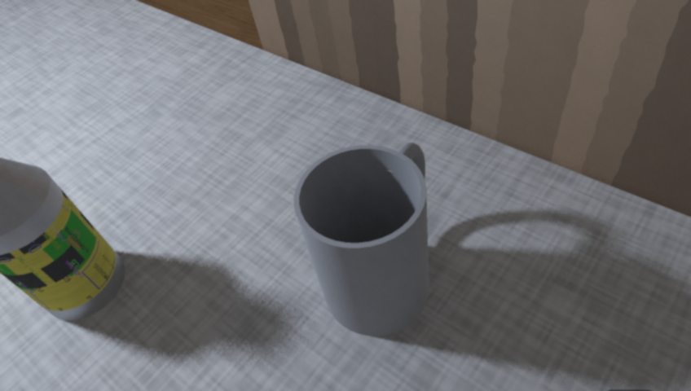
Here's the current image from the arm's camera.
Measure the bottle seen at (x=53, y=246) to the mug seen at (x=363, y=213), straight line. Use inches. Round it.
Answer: 8 in
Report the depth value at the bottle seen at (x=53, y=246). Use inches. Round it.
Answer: 13 in
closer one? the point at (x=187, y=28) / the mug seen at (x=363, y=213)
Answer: The mug seen at (x=363, y=213)
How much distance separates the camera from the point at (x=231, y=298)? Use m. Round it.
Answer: 0.37 m
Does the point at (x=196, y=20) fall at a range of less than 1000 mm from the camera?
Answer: No
